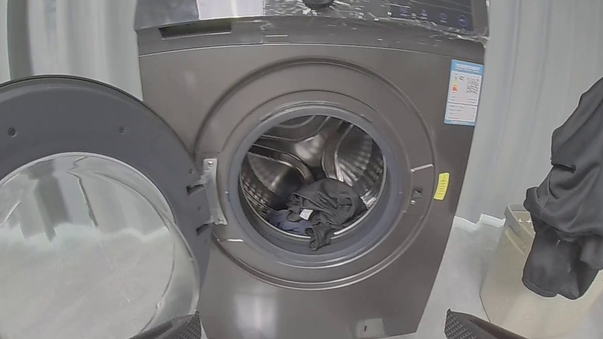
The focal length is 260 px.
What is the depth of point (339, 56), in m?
0.376
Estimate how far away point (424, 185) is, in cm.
48.3
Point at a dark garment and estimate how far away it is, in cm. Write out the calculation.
Pixel: (333, 203)
Endpoints: (306, 186), (339, 227)
Size in the image = √((339 - 306)² + (227 - 186)²) = 53 px
Physical size ≈ 13.0 cm
Depth = focal length · physical size / size in the image = 260 · 13.0 / 53 = 63.8 cm
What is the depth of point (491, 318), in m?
0.698
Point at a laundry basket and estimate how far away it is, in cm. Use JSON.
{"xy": [510, 305], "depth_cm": 60.9}
